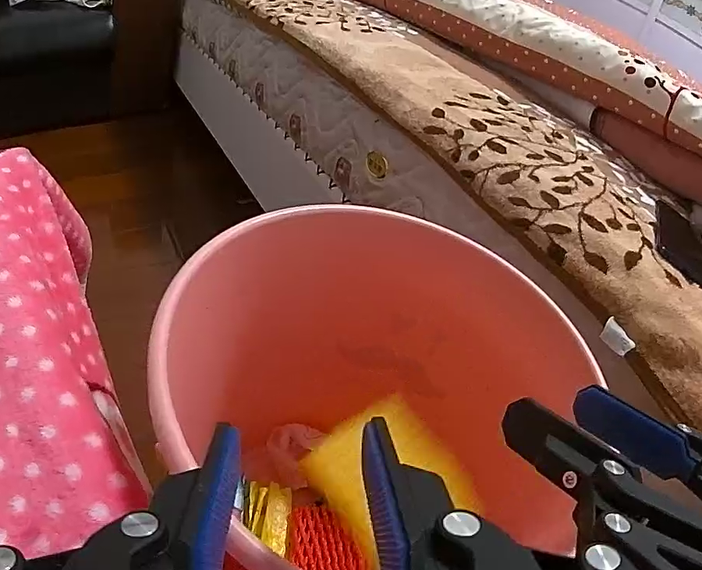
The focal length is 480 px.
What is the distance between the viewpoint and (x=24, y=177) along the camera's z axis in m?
0.269

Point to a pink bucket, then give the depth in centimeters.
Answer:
[173, 296], 19.0 centimeters

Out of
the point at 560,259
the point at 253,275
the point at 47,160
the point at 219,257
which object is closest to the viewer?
the point at 219,257

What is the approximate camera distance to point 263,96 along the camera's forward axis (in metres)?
0.869

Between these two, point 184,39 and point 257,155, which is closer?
point 257,155

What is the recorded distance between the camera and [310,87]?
0.729m

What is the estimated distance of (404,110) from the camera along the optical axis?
56.0 centimetres

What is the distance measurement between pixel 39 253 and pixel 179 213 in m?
0.884

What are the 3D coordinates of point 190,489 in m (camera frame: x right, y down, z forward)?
(-0.032, 0.042, 0.088)

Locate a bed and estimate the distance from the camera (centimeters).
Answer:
(532, 171), 47.1 centimeters

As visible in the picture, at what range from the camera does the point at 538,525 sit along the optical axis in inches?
8.58

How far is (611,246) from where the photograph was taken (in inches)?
15.75

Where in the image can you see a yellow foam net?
(344, 467)

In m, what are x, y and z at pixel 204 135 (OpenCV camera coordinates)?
(-0.430, -0.455, 1.347)

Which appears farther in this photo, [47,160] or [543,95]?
[47,160]

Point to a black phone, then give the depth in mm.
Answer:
(684,254), 419 mm

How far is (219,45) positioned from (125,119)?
49.4cm

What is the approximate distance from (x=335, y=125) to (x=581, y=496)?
661mm

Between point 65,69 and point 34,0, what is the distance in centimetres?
28.5

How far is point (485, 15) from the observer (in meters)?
0.704

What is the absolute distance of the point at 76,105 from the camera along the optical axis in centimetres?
116.2

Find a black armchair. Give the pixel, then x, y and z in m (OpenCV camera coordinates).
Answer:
(16,24), at (-0.875, -0.733, 0.925)

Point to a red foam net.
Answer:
[325, 546]
